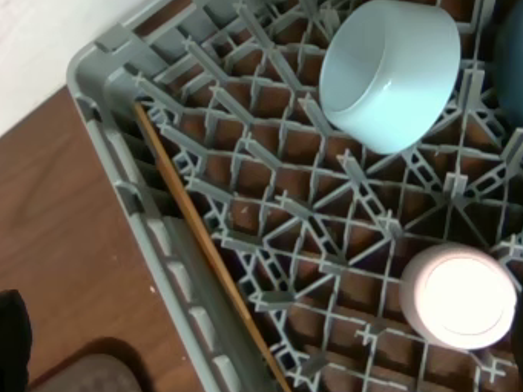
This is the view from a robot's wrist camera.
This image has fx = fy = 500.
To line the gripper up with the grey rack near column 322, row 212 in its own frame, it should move 52mm to the right and 154mm down.
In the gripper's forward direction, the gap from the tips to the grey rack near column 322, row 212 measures 293mm.
